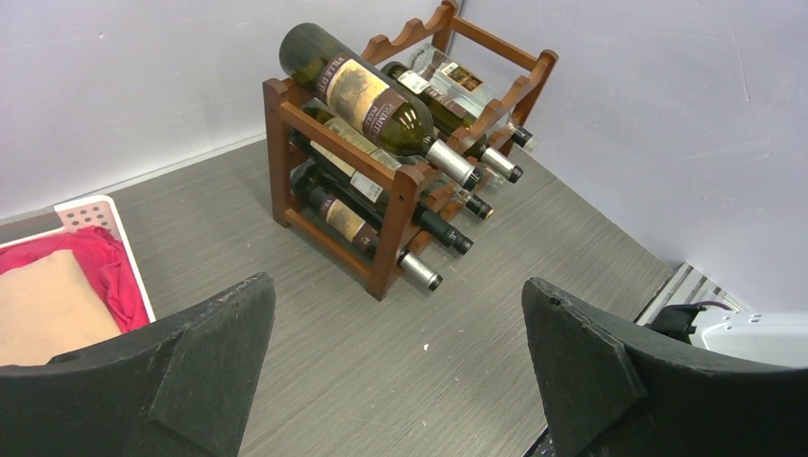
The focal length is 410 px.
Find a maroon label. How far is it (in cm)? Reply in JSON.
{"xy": [388, 100], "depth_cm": 46.4}
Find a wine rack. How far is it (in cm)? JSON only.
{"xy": [405, 181], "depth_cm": 44.2}
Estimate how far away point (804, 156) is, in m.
0.624
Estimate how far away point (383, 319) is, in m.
0.625
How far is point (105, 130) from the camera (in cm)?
62.4
